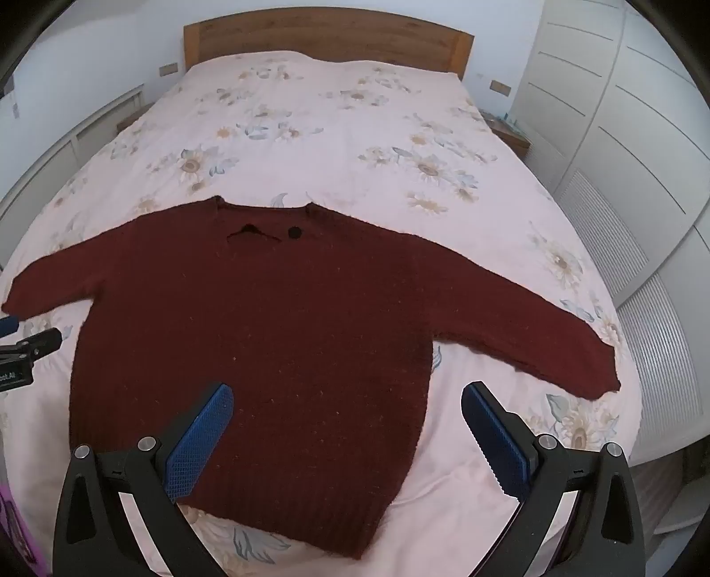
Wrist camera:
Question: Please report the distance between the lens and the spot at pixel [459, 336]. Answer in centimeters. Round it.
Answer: 34 cm

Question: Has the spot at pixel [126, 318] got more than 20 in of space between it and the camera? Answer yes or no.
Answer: No

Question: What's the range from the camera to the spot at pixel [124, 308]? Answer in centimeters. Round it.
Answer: 30 cm

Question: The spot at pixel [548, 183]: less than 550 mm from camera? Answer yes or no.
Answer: No

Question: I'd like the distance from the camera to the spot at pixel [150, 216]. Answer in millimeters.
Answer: 391 mm

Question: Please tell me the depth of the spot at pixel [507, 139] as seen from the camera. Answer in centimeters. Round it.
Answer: 135 cm

